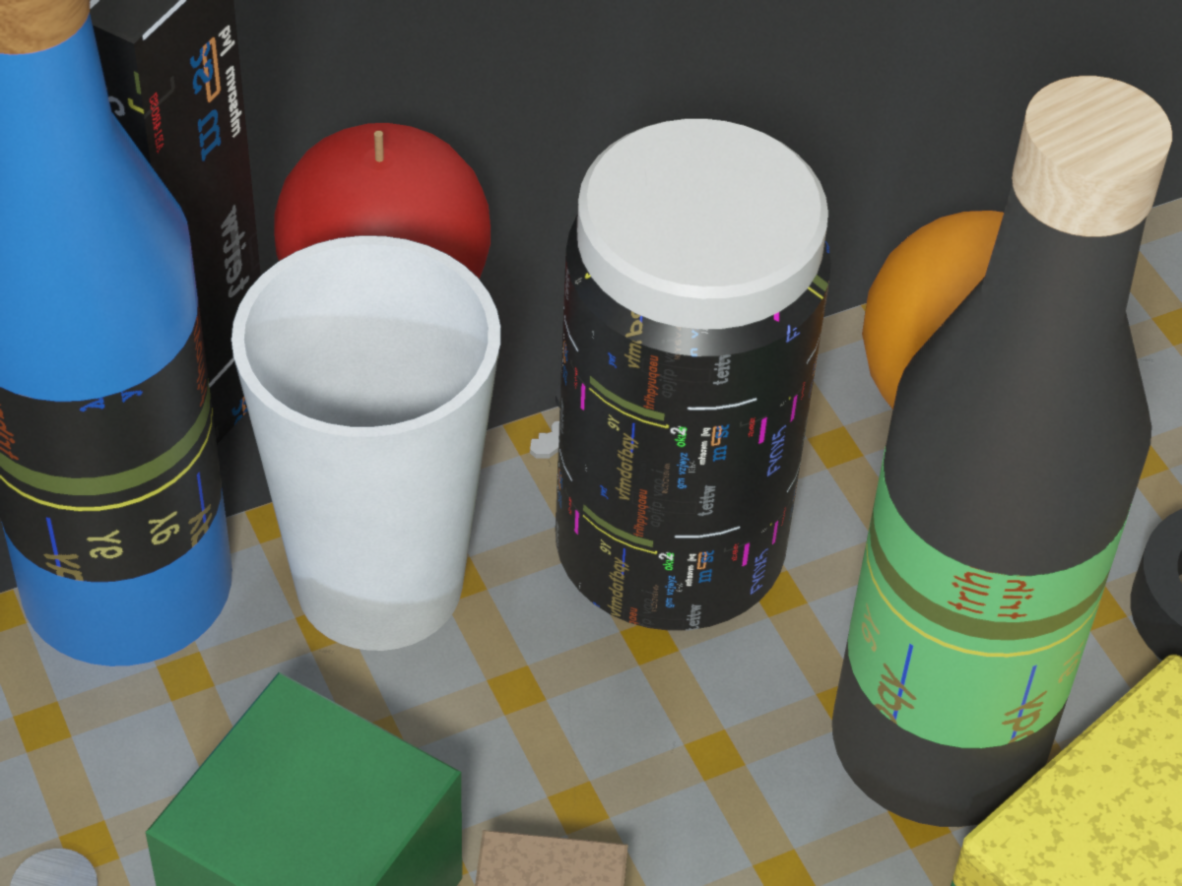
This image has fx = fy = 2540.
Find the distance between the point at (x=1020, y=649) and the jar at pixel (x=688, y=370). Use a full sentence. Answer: The straight-line distance between the point at (x=1020, y=649) and the jar at pixel (x=688, y=370) is 10.6 centimetres.
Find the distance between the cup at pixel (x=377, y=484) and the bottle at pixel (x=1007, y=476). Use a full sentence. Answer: The straight-line distance between the cup at pixel (x=377, y=484) and the bottle at pixel (x=1007, y=476) is 16.3 centimetres.
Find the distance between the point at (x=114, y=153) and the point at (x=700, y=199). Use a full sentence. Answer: The straight-line distance between the point at (x=114, y=153) and the point at (x=700, y=199) is 14.3 centimetres.
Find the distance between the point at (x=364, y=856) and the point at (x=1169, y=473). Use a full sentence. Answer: The straight-line distance between the point at (x=364, y=856) and the point at (x=1169, y=473) is 28.9 centimetres.
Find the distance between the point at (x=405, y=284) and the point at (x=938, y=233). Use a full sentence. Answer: The straight-line distance between the point at (x=405, y=284) and the point at (x=938, y=233) is 16.5 centimetres.
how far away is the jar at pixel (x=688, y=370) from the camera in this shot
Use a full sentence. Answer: The jar at pixel (x=688, y=370) sits 62.5 centimetres from the camera.
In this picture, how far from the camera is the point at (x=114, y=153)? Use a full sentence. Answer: The camera sees the point at (x=114, y=153) at a depth of 58.7 centimetres.
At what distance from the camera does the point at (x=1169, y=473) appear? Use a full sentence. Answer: Seen from the camera, the point at (x=1169, y=473) lies at a depth of 76.2 centimetres.
